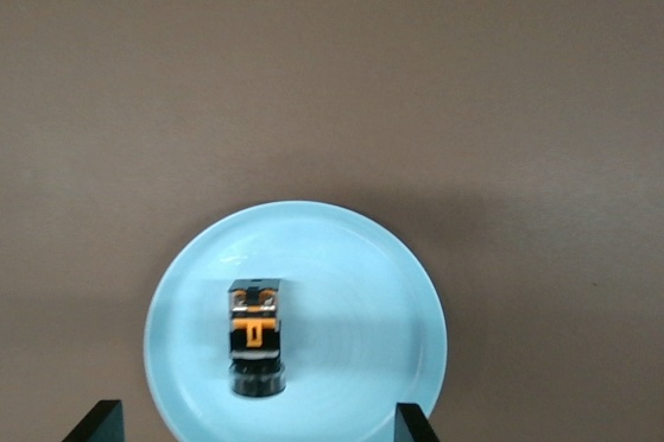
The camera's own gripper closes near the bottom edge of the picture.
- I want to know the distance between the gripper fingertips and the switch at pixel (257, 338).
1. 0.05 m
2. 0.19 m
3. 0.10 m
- 3. 0.10 m
